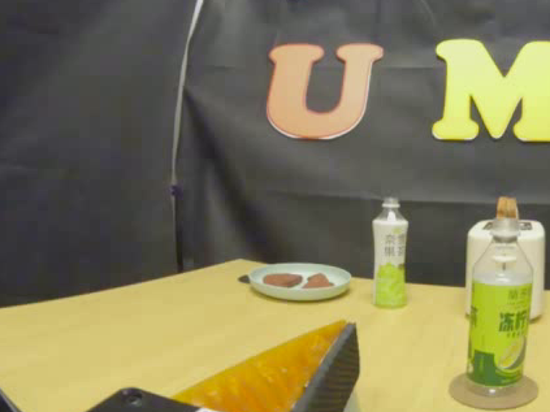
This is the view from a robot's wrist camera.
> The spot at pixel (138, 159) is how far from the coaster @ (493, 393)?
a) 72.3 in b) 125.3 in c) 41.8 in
c
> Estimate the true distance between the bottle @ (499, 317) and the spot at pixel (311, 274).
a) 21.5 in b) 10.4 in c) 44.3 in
a
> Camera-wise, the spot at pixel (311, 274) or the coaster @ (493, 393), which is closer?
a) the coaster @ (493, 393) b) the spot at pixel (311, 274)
a
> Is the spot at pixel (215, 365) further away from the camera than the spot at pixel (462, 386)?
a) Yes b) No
a
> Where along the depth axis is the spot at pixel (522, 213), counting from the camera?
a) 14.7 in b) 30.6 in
b
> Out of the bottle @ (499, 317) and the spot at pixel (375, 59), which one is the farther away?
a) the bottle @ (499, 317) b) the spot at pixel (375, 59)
b
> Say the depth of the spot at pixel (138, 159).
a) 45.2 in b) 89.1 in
a
